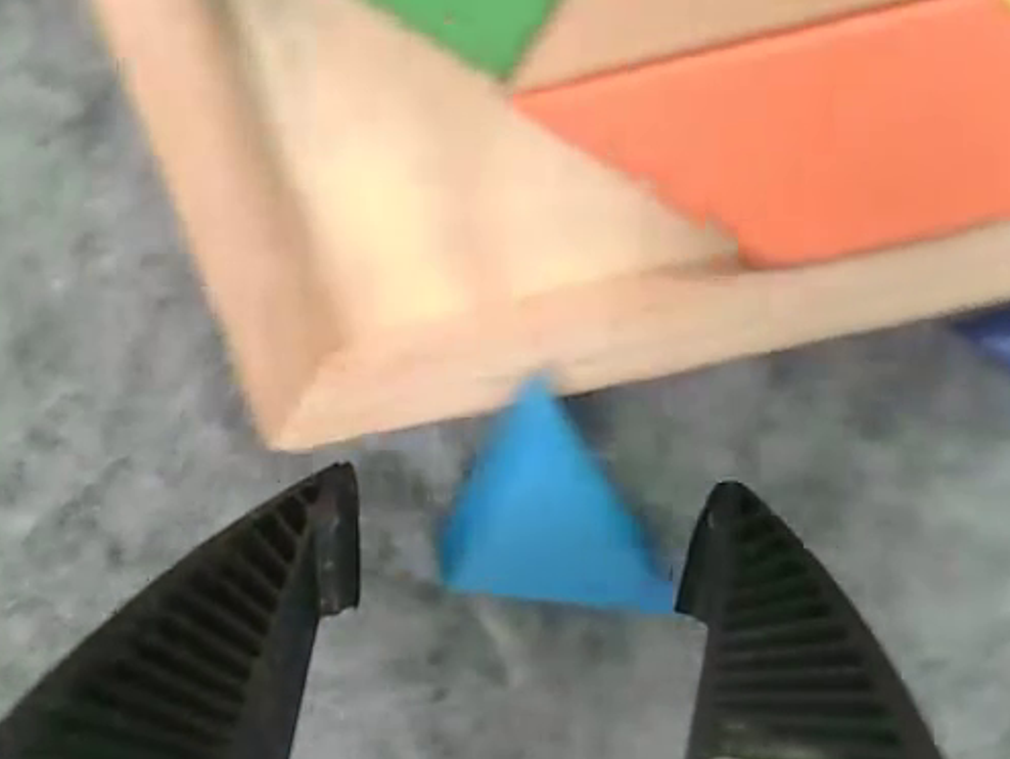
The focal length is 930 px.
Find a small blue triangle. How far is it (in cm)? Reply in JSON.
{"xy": [540, 530], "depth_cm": 12.5}
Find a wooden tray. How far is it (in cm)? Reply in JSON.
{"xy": [403, 248], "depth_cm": 11.6}
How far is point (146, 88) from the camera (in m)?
0.102
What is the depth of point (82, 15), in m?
0.106
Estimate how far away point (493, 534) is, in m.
0.124
